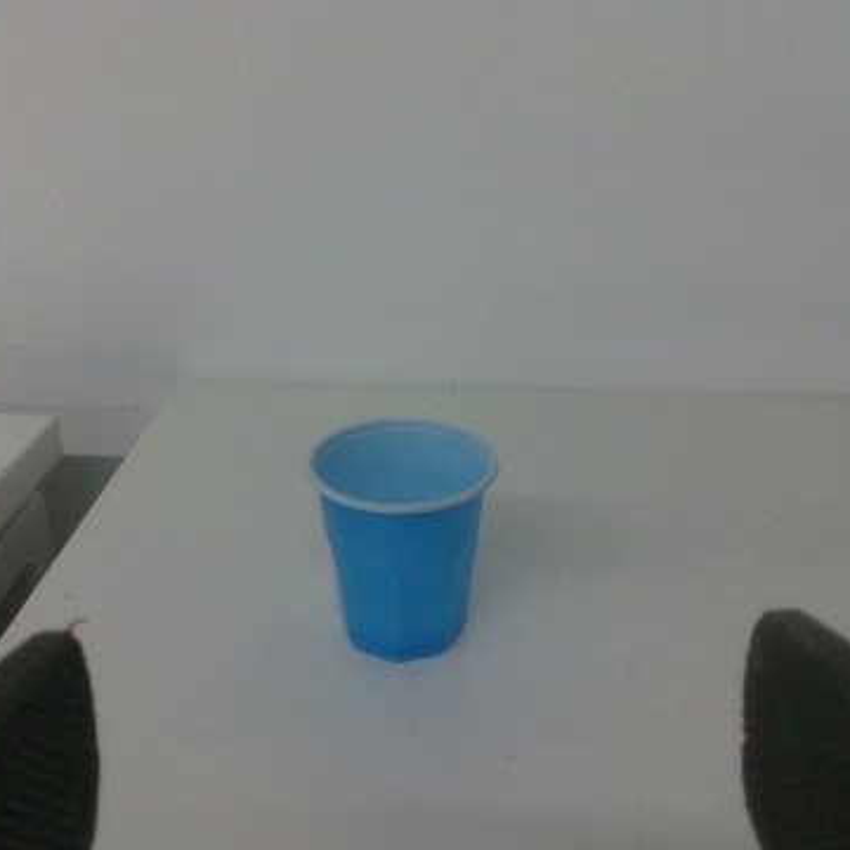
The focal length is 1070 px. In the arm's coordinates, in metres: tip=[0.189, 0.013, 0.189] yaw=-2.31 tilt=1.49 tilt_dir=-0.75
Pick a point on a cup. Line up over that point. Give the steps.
Cup: at (402, 541)
Spot straight below the gripper: below the image
Gap right in the image ≈ 0.004 m
Gap up in the image ≈ 0.221 m
Image right, in the arm's axes = (cos(yaw), sin(yaw)) = (cos(-2.31), sin(-2.31)) = (-0.674, -0.739)
Image up, in the arm's axes = (-sin(yaw), cos(yaw)) = (0.739, -0.674)
Move = gap right · image right + gap up · image up = 0.004 · (-0.674, -0.739) + 0.221 · (0.739, -0.674) = (0.161, -0.152) m
Target = tip + move = (0.189, 0.013) + (0.161, -0.152) = (0.350, -0.139) m
Distance to move = √(0.161² + (-0.152)²) = 0.221 m
Lined up to begin with (within 0.02 m)? 0.221 ≥ 0.02, so no
